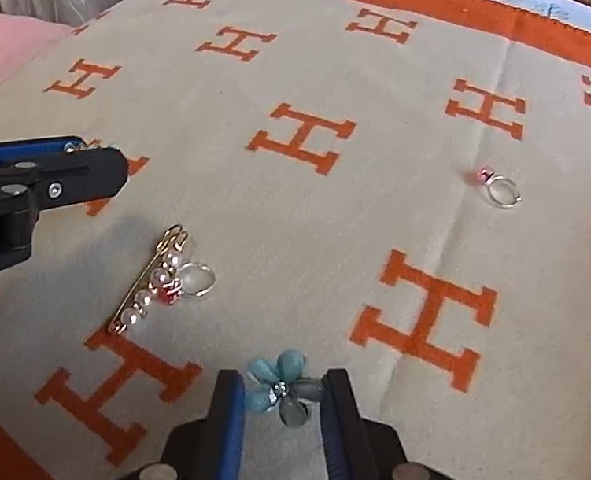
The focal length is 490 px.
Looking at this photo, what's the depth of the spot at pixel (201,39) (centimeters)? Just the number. 32.2
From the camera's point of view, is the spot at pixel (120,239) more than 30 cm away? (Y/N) N
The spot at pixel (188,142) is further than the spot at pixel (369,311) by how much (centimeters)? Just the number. 7.0
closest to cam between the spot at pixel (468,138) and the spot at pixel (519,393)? spot at pixel (519,393)
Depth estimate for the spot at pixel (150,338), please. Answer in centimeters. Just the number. 16.7
